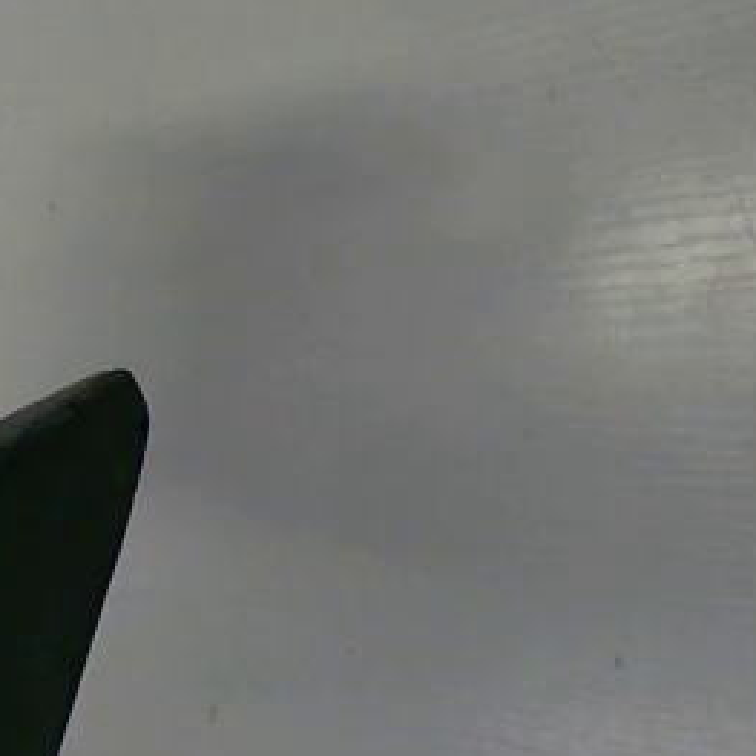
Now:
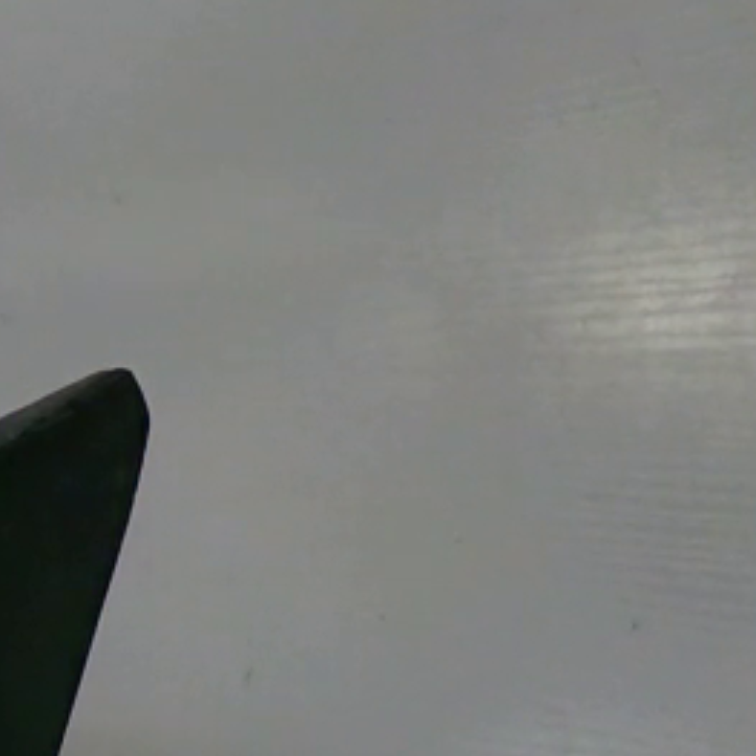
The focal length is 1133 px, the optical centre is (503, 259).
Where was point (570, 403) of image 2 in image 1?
[540, 418]
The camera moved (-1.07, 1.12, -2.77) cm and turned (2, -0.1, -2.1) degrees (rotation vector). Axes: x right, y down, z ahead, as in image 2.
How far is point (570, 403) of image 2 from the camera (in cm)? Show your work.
Same point in image 1: (540, 418)
Lens distortion: small
With the camera's turn undone = (540, 418) rotated by (-2, 0.1, 2.1) degrees = (536, 460)
Shift in y = 460 - 403 = 57 px
Pixels from centre = 460 - 259 = 201 px
Depth = (focal length * move down - pixels from centre * move ahead) / shift = (1133 * 1.12 - 201 * (-2.77)) / 57 = (1268.96 - (-556.77)) / 57 = 1825.73 / 57 = 32.0 cm
